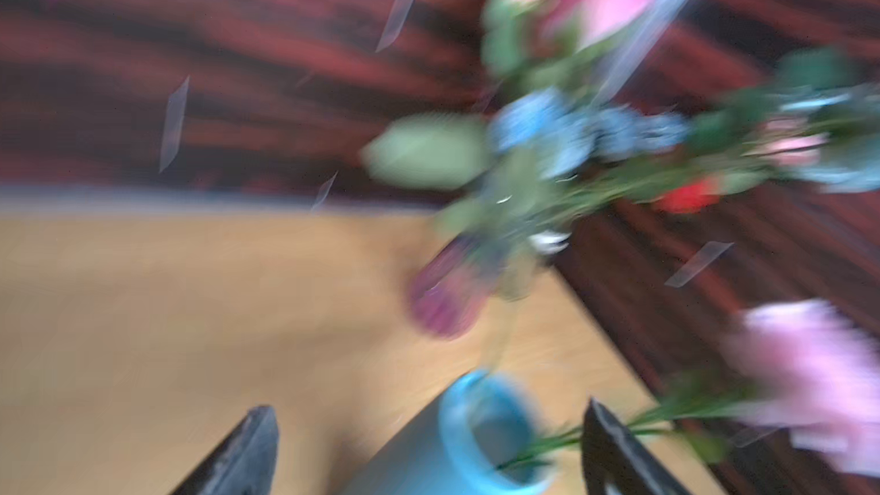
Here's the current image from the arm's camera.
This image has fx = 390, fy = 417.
The side offset from the fingertips to the pink carnation at x=845, y=401 works out to 172 mm right.
I need to move sideways to line up with the blue vase at x=431, y=492, and the move is 7 mm right.
Ignoring sideways offset, the blue vase at x=431, y=492 is ahead of the fingertips along the gripper's pointing direction by 66 mm.
